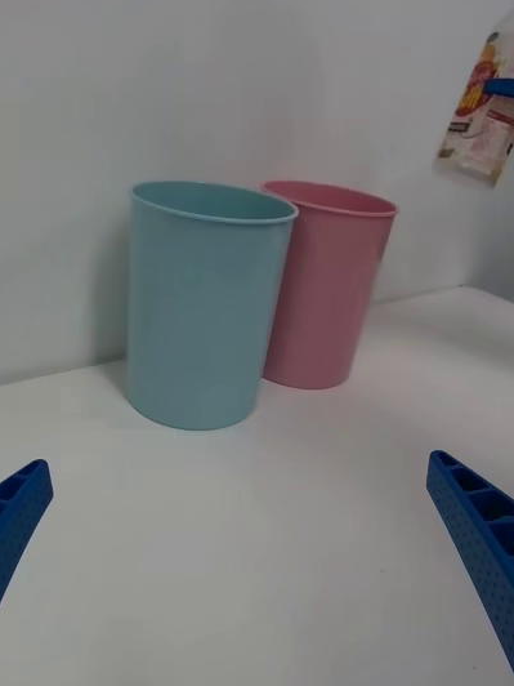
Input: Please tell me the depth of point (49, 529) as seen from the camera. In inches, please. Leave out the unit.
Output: 14.6
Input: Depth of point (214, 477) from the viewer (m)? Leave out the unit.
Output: 0.445
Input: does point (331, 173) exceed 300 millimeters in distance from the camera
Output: yes
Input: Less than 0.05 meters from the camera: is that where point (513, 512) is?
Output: no
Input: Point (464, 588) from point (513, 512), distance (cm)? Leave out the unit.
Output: 30.3
